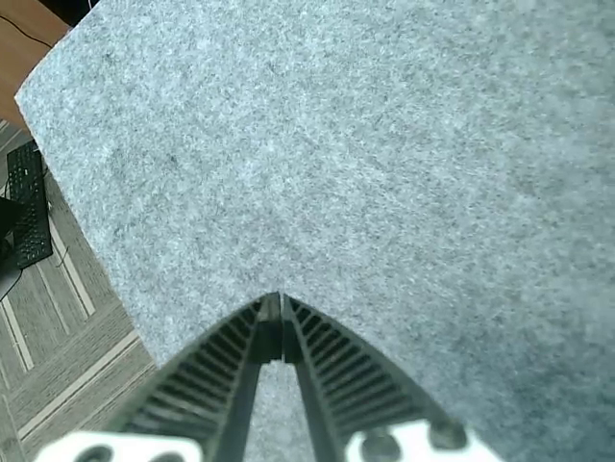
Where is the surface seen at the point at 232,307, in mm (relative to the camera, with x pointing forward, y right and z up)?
(227, -38, -40)

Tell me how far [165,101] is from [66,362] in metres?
1.095

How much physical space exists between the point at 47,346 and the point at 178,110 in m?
1.154

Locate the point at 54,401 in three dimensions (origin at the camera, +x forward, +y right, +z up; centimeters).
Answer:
(111.6, -64.5, -43.6)

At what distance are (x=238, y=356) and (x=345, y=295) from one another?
110mm

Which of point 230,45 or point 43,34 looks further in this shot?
point 43,34

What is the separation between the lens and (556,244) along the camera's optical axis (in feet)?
0.597

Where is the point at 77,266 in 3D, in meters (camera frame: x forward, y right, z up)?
(1.202, -0.629, -0.095)

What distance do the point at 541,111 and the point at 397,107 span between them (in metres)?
0.065

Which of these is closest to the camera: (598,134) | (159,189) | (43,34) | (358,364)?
(358,364)

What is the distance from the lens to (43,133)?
310mm

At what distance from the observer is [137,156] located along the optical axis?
0.273 m

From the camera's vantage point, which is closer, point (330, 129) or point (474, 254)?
point (474, 254)

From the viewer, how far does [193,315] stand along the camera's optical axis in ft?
0.767

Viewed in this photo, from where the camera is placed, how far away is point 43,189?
4.315ft

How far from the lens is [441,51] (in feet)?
0.722

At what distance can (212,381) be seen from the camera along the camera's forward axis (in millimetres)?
93

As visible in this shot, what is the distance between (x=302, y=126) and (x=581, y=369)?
170mm

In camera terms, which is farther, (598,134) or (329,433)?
(598,134)

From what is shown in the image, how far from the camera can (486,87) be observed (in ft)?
0.682

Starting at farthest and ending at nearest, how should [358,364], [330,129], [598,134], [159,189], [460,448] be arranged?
1. [159,189]
2. [330,129]
3. [598,134]
4. [358,364]
5. [460,448]

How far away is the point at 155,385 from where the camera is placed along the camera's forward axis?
9.1 cm
